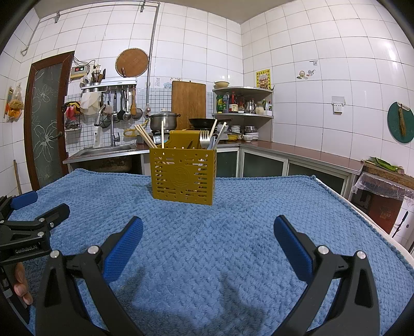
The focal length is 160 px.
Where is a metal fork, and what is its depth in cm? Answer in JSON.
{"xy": [204, 138], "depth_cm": 39.1}
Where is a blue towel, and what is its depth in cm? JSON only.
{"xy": [207, 227], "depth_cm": 28.5}
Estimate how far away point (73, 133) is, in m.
1.193
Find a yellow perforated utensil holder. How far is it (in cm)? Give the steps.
Location: (183, 175)
Opposite edges: (181, 202), (183, 148)
Size in the image = sqrt((183 - 181)**2 + (202 - 148)**2) = 54 px
True size ~ 12.8 cm
Depth = focal length * true size / size in the image = 160 * 12.8 / 54 = 37.9 cm
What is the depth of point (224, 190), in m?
0.454
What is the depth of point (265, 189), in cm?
46.5
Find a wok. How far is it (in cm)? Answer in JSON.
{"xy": [202, 122], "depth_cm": 148.1}
